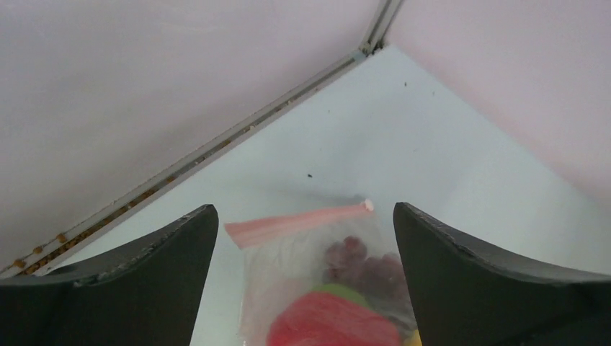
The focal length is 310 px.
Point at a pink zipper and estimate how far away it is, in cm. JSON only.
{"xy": [248, 233], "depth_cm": 33.8}
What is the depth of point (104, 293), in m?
0.068
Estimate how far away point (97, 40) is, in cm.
21.8
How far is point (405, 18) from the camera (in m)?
0.536
